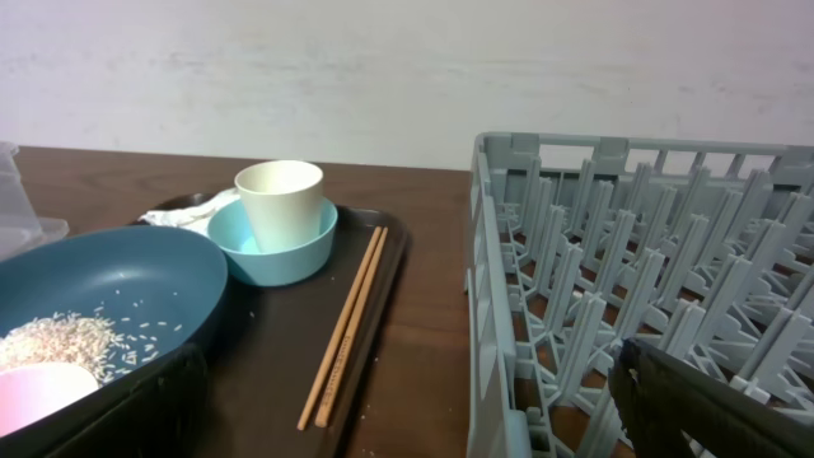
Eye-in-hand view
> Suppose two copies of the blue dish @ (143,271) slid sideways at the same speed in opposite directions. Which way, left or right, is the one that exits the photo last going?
right
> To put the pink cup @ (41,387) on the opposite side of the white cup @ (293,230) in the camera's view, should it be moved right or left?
right
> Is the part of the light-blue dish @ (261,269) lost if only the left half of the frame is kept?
no
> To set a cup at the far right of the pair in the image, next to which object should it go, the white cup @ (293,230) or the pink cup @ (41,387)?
the white cup
